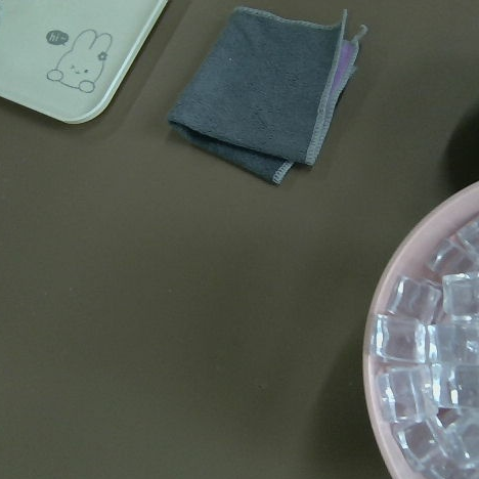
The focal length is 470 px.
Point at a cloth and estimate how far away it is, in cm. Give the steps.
Location: (256, 106)
Edges: (230, 161), (300, 21)
Size in pixels = sqrt((300 - 230)^2 + (161 - 21)^2) = 157 px
Real size ≈ 13.4 cm
Depth = focal length * real size / size in pixels = 470 * 13.4 / 157 = 40.1 cm
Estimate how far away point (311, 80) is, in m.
0.38
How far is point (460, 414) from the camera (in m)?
0.24
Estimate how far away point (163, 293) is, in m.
0.37
